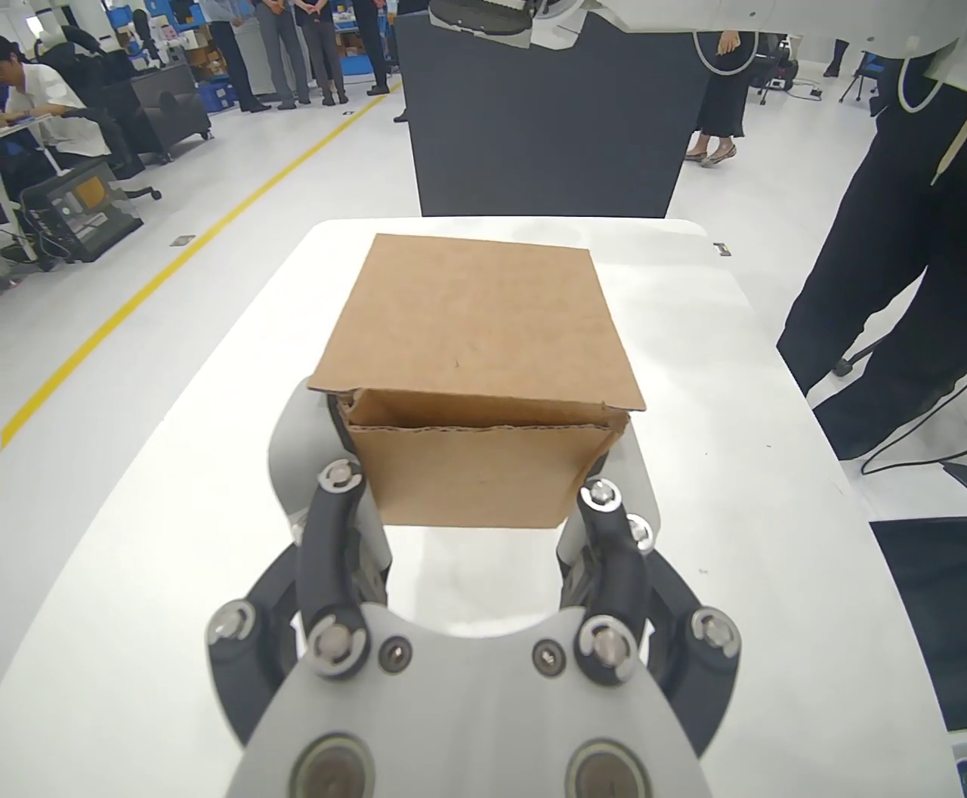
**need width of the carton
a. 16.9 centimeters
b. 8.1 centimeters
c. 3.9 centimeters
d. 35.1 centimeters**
b

